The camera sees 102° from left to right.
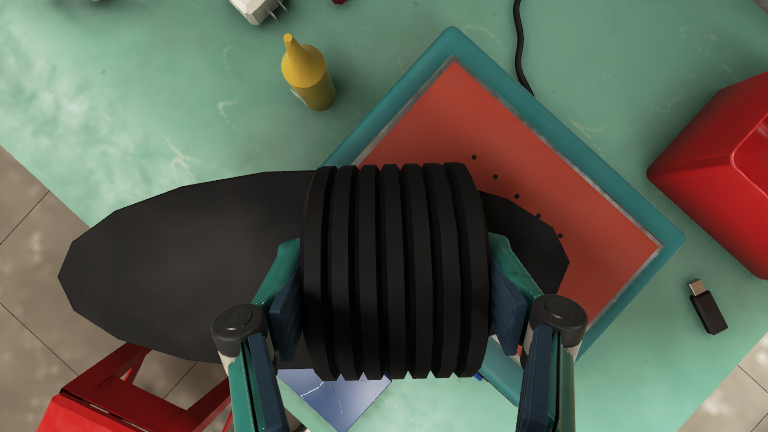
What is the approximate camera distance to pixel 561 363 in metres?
0.08

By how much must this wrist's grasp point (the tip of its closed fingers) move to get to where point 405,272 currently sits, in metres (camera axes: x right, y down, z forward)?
(0.003, -0.003, -0.020)

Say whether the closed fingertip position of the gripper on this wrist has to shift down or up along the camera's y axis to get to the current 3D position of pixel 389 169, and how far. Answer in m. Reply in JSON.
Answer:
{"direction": "up", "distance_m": 0.044}

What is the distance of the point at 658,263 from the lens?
0.750 feet

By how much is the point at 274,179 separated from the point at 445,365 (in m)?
0.11

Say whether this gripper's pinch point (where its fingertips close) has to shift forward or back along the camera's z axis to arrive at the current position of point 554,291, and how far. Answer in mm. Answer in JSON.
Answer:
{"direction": "forward", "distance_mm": 21}

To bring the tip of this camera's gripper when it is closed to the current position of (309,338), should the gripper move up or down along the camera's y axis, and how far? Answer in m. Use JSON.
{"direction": "down", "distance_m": 0.021}

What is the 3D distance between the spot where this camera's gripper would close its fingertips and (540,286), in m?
0.08

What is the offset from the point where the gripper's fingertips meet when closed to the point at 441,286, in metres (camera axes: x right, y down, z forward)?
(0.016, 0.002, -0.021)

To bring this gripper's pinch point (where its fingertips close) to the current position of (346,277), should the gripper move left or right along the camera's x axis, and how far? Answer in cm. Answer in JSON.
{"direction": "left", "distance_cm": 1.8}

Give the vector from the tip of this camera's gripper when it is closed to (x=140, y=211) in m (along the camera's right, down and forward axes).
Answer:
(-0.125, -0.026, 0.022)

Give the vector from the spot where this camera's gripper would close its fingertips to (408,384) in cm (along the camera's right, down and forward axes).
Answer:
(2.0, 14.4, 17.9)

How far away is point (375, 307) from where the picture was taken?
4.46 inches

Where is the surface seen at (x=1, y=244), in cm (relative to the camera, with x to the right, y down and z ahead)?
(-136.1, 10.1, 112.0)

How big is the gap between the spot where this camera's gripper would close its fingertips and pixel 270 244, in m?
0.07

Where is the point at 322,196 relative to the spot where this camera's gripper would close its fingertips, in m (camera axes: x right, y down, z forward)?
(-0.029, -0.031, -0.010)

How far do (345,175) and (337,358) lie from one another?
0.07 metres

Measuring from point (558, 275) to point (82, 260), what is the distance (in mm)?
235

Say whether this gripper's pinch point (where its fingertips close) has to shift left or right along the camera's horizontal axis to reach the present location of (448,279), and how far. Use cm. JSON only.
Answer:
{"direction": "right", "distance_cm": 1.9}

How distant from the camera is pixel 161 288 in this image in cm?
15.6
